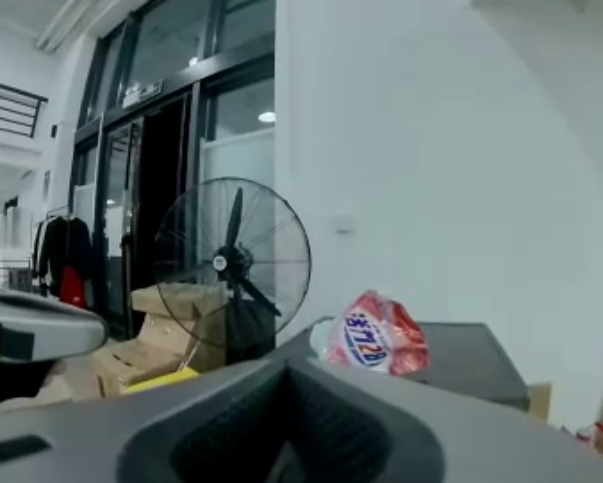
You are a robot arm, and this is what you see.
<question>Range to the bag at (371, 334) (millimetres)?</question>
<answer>It's roughly 570 millimetres from the lens.</answer>
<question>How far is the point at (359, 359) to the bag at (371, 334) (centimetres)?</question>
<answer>They're about 6.0 centimetres apart.</answer>
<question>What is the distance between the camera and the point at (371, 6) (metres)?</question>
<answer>1.211 metres, roughly.</answer>
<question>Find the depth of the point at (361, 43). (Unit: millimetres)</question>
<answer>Looks like 1249 millimetres.</answer>
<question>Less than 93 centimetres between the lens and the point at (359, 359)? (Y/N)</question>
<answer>Y.</answer>
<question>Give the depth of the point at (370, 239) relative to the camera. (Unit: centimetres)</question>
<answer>Depth: 127.1 centimetres.</answer>
